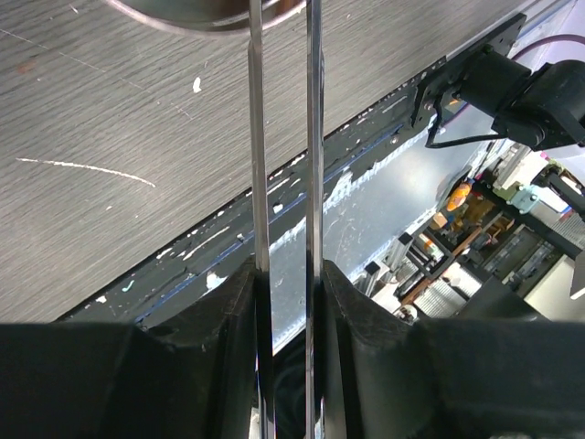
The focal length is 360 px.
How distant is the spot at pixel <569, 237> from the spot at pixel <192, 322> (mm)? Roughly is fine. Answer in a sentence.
In the real scene, the spot at pixel <192, 322> and the spot at pixel <569, 237> are separated by 5046 millimeters, point to point.
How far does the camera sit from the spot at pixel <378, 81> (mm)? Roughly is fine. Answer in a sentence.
In camera coordinates, the spot at pixel <378, 81> has a depth of 339 millimeters.
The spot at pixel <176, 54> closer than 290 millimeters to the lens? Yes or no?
yes
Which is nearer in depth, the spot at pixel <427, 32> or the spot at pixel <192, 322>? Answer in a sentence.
Checking the spot at pixel <427, 32> against the spot at pixel <192, 322>, the one with less depth is the spot at pixel <192, 322>.
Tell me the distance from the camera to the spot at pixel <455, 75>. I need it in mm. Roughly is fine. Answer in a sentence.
By my estimate, the spot at pixel <455, 75> is 423 millimeters from the camera.
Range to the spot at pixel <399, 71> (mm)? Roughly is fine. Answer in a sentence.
In this image, the depth of the spot at pixel <399, 71> is roughly 352 millimeters.
